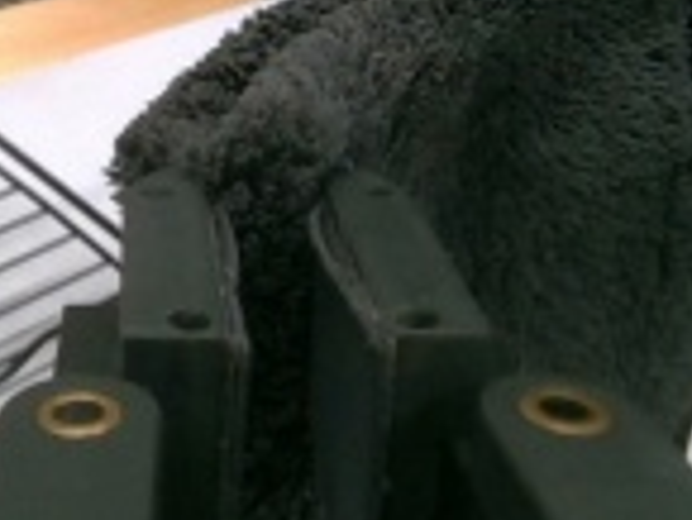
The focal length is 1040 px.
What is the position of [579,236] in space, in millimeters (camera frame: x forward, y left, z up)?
(173, -36, 4)

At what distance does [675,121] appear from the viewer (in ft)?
0.58

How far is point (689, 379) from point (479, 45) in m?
0.08

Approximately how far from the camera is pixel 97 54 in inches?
21.58

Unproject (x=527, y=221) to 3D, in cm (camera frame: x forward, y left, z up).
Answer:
(16.7, -2.7, 0.6)

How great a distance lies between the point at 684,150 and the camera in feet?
0.59

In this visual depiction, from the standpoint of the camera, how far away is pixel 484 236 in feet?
0.53

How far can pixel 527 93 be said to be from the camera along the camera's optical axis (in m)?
0.16

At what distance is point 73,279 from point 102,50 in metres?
0.20

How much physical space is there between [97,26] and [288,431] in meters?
0.55

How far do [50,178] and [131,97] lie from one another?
131 millimetres

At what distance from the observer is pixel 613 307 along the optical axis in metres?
0.18

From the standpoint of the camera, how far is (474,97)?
5.91 inches

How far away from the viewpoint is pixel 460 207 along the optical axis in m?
0.15

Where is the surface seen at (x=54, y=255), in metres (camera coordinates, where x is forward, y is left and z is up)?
(0.411, 0.119, 0.002)

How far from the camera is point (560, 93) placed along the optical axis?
166mm

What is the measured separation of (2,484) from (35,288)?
34.6 centimetres
